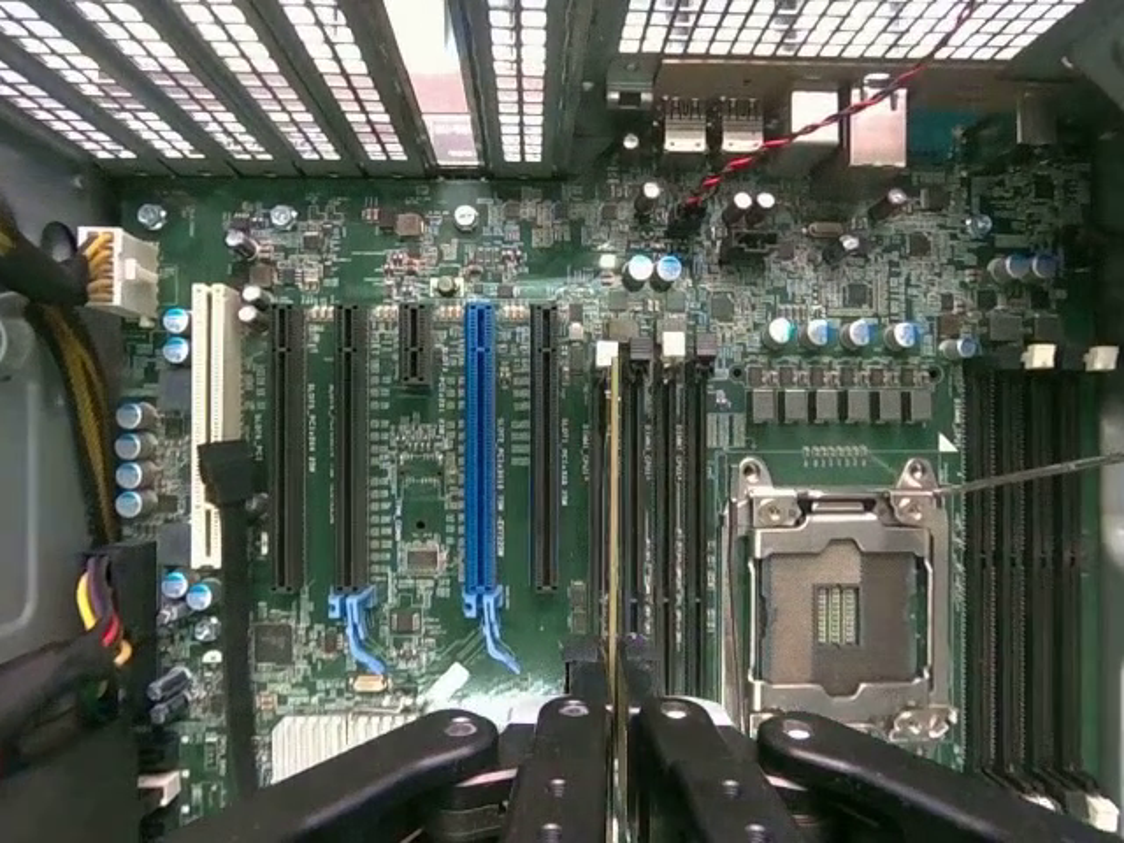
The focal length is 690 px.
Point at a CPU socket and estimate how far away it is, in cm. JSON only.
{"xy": [849, 636], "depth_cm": 22.6}
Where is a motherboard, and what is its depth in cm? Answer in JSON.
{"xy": [446, 364], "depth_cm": 22.4}
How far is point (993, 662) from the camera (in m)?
0.229
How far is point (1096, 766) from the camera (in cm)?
22.8
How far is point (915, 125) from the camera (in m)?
0.220
